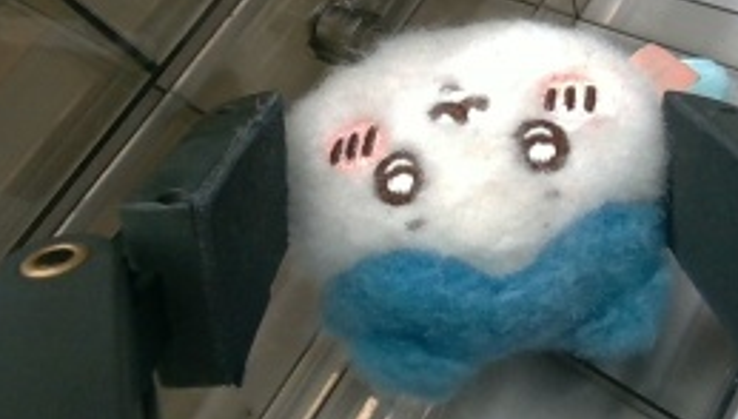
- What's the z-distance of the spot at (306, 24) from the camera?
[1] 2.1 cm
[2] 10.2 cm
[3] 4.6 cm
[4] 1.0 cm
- 2
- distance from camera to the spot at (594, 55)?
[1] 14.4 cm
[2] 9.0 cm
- 2
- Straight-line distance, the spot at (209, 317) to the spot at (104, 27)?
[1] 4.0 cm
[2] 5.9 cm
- 1
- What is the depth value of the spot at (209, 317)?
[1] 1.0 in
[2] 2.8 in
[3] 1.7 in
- 2
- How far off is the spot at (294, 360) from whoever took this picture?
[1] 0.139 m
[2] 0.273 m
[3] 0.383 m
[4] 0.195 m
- 1
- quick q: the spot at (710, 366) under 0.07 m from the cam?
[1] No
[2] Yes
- 1
